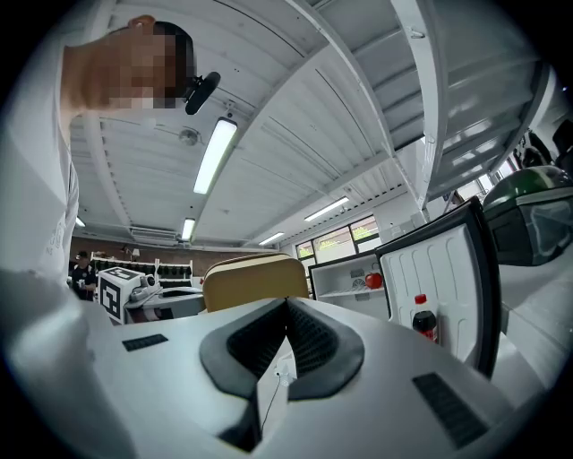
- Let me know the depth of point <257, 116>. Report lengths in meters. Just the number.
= 1.11
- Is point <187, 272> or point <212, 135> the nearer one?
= point <212, 135>
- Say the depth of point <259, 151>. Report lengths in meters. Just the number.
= 1.76
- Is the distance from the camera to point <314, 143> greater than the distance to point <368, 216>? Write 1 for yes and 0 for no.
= 0
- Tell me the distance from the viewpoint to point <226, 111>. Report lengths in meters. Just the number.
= 1.13
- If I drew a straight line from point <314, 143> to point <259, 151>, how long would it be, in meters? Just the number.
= 0.81
